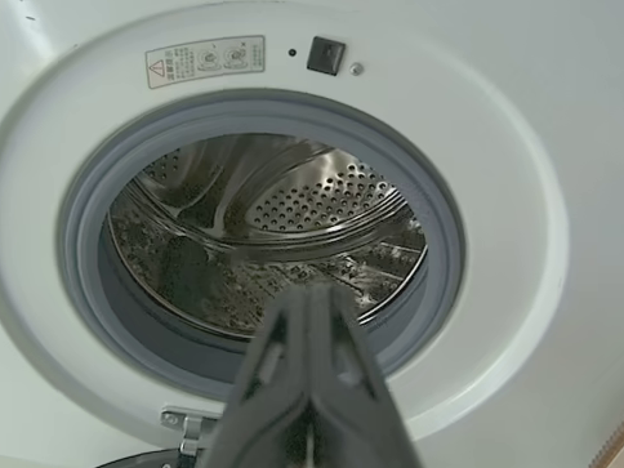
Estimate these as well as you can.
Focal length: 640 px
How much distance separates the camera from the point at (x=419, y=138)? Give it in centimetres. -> 47.3 cm.
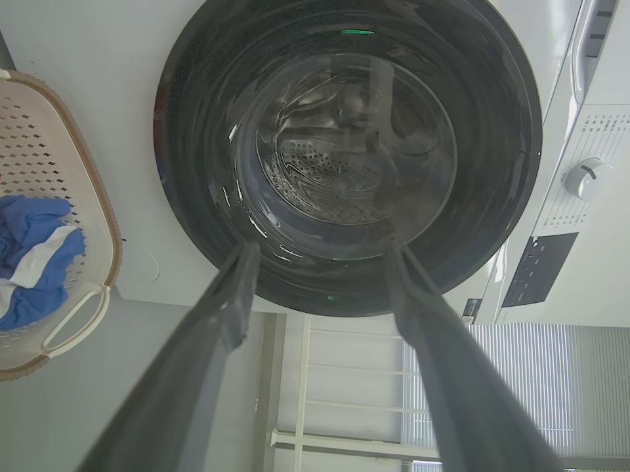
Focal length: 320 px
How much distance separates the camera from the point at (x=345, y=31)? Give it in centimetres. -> 35.1 cm.
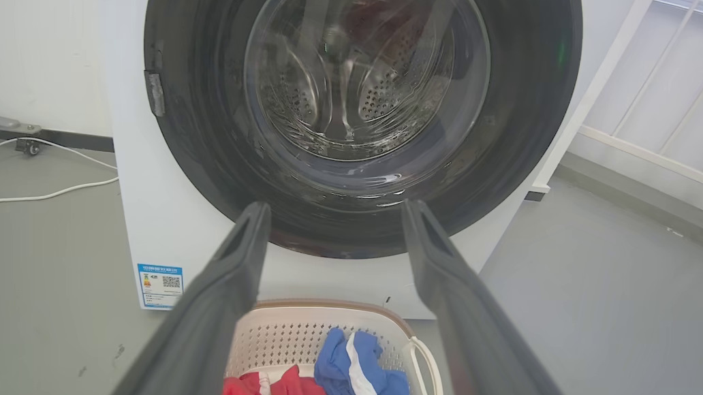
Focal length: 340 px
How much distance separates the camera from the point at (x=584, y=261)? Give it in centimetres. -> 108.6 cm.
